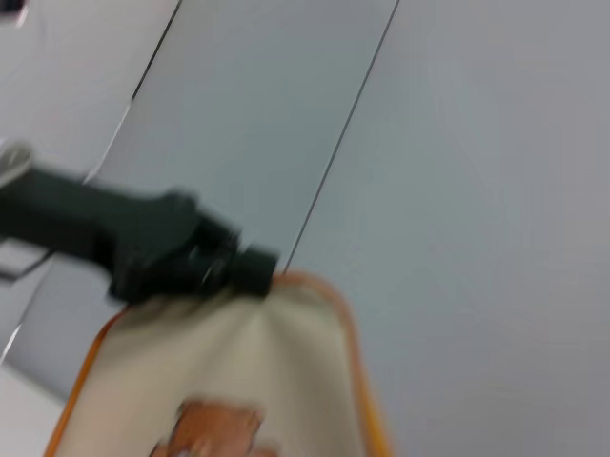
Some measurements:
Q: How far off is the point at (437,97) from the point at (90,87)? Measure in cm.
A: About 54.1 cm.
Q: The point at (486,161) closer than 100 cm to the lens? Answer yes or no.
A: Yes.
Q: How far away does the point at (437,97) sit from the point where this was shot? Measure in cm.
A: About 66.9 cm.
